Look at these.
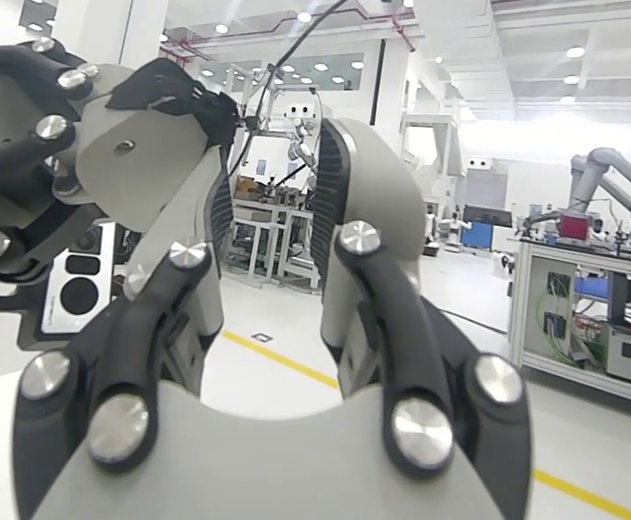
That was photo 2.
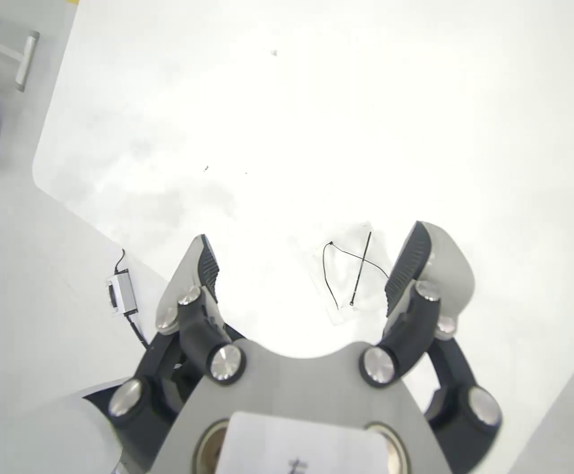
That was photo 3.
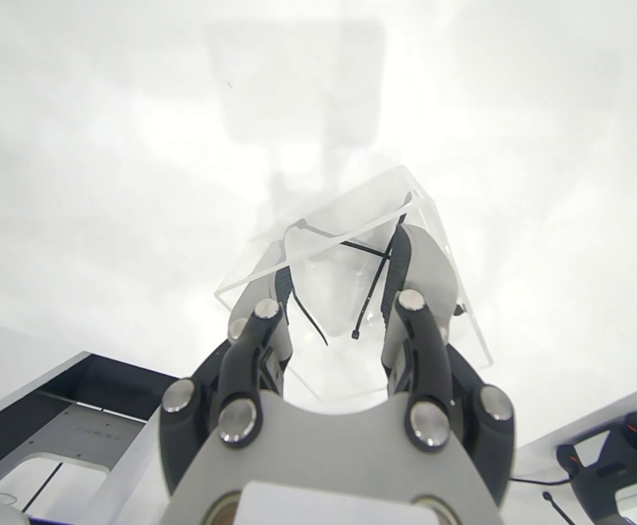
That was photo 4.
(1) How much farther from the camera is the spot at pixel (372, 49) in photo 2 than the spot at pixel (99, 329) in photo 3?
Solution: 476 centimeters
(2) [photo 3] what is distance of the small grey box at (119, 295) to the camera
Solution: Approx. 126 centimeters
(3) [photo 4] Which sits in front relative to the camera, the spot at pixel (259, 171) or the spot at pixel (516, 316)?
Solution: The spot at pixel (259, 171)
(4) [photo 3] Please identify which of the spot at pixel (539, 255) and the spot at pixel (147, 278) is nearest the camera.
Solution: The spot at pixel (539, 255)
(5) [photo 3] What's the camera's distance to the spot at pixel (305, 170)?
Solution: Approx. 29 centimeters
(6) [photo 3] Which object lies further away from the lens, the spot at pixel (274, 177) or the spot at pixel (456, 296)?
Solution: The spot at pixel (274, 177)
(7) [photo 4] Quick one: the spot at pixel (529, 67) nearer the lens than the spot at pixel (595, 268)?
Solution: Yes
